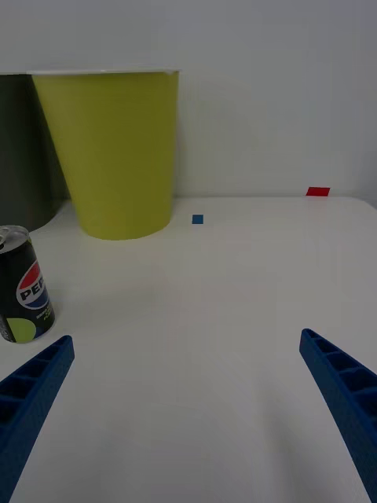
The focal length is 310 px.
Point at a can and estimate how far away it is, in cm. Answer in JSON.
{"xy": [23, 285], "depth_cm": 27.3}
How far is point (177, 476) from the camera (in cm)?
20.2
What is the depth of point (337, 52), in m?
0.498
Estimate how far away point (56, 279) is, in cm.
39.3
